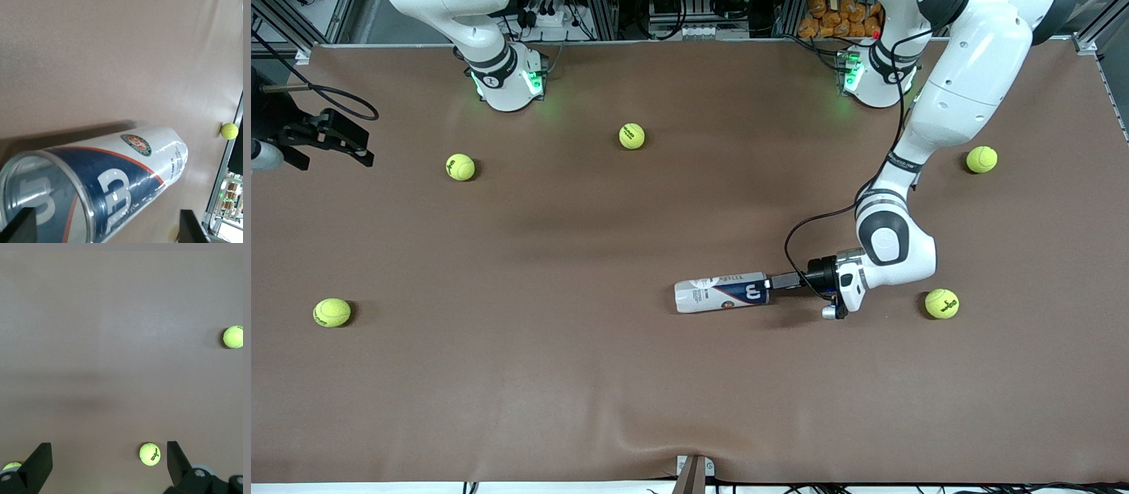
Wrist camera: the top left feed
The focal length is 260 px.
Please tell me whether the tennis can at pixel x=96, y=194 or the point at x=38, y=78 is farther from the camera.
the point at x=38, y=78
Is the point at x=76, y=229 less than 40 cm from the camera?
yes
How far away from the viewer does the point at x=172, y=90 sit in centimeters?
roughly 41.8 cm
